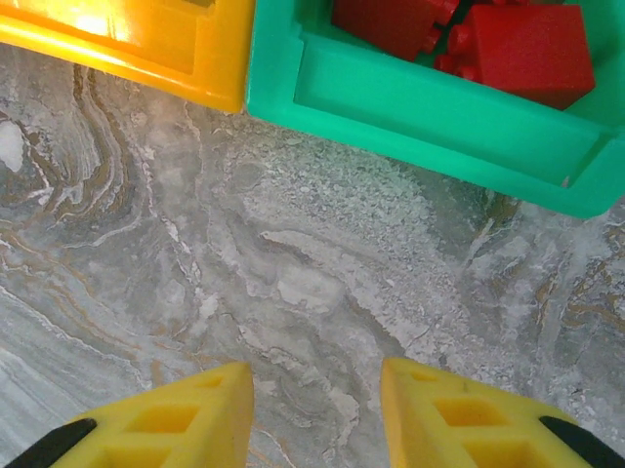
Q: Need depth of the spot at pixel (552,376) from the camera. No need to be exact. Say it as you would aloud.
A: one hundred forty millimetres
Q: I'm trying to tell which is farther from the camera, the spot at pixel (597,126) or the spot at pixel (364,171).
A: the spot at pixel (364,171)
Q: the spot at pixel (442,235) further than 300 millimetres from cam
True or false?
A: false
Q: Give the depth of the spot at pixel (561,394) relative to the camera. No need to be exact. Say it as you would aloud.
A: one hundred thirty-nine millimetres
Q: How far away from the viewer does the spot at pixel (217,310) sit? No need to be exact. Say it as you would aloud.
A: one hundred forty millimetres
